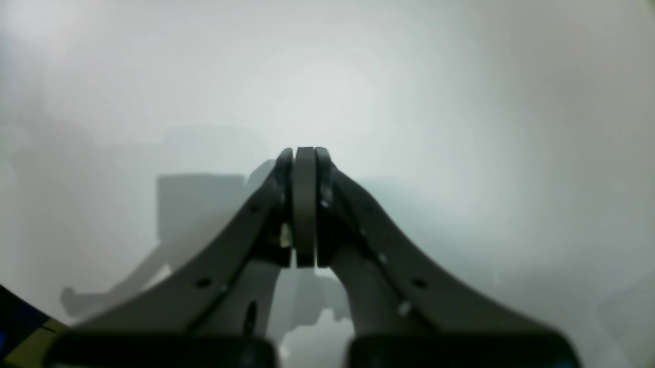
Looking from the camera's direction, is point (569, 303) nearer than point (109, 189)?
No

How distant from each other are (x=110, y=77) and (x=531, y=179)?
0.226 metres

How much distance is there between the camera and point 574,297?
18.8 cm

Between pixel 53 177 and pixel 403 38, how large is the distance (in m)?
0.178

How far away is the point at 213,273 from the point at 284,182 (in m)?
0.040

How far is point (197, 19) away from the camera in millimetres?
124

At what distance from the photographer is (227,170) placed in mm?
139

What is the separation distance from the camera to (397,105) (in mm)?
145

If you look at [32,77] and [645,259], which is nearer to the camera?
[32,77]

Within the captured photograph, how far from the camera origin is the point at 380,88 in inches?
5.59

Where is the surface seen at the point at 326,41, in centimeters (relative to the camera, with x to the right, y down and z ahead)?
(0.0, -6.8, 13.4)

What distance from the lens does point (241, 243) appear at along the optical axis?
70mm

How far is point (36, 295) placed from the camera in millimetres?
136

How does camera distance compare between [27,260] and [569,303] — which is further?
[569,303]

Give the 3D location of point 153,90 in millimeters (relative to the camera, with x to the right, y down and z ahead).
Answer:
(-79, -43, 126)

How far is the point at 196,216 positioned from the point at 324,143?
0.244ft

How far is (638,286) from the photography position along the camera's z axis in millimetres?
195

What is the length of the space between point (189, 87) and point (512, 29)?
0.165 m

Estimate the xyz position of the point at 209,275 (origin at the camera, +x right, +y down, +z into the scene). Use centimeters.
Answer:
(-2.5, 2.0, 6.0)

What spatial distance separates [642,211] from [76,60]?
331 millimetres

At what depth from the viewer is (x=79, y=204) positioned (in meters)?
0.132
